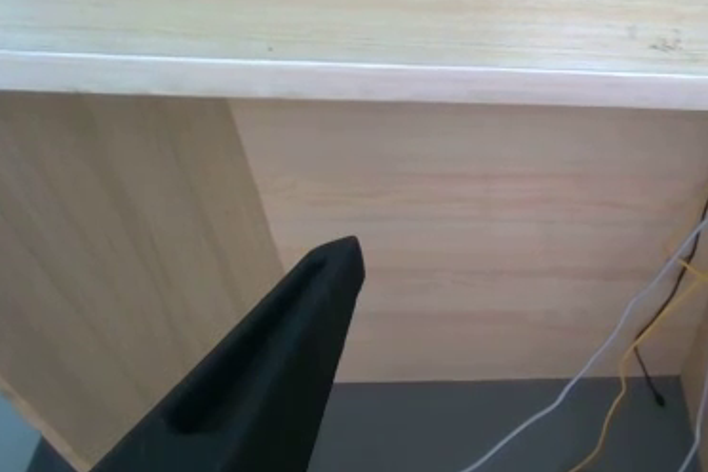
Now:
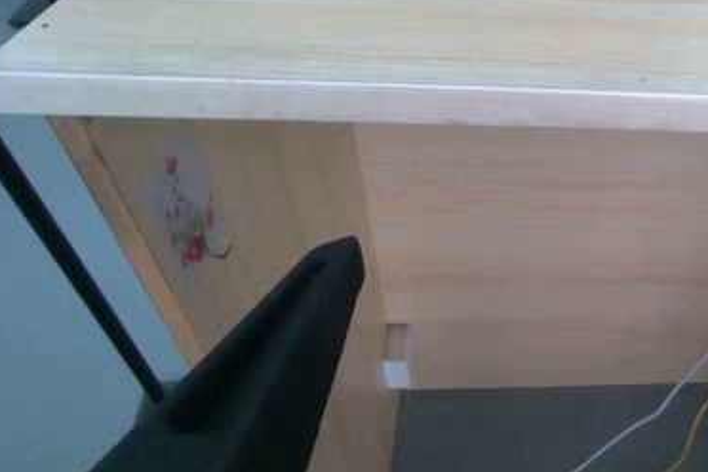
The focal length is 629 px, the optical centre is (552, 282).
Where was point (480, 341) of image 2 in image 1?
[392, 333]
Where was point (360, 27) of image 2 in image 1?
[38, 1]
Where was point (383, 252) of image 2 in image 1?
[281, 245]
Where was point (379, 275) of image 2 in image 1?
[279, 266]
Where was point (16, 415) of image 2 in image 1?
out of view
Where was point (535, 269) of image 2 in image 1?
[435, 260]
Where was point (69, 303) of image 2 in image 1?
hidden
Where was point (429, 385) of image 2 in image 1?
[348, 378]
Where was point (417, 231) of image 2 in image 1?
[310, 222]
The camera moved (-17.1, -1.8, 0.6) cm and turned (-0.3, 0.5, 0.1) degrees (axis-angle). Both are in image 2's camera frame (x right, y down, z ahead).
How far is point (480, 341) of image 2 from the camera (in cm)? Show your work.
Match in image 1: (392, 333)
Lens distortion: small
Corrected for the turn = (392, 333) rotated by (0.3, -0.5, -0.1) degrees = (386, 330)
Shift in x = 386 − 480 = -94 px
Pixels from centre = 386 − 552 = -166 px
Depth = (focal length × move right − pixels from centre × move ahead) / shift = (629 × (-17.1) − (-166) × 0.6) / (-94) = (-10755.9 − (-99.6)) / (-94) = -10656.3 / (-94) = 113.4 cm
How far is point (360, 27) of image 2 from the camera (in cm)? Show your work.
Match in image 1: (38, 1)
Lens distortion: small
Corrected for the turn = (38, 1) rotated by (0.3, -0.5, -0.1) degrees = (27, -4)
Shift in x = 27 − 360 = -333 px
Pixels from centre = 27 − 552 = -525 px
Depth = (focal length × move right − pixels from centre × move ahead) / shift = (629 × (-17.1) − (-525) × 0.6) / (-333) = (-10755.9 − (-315)) / (-333) = -10440.9 / (-333) = 31.4 cm
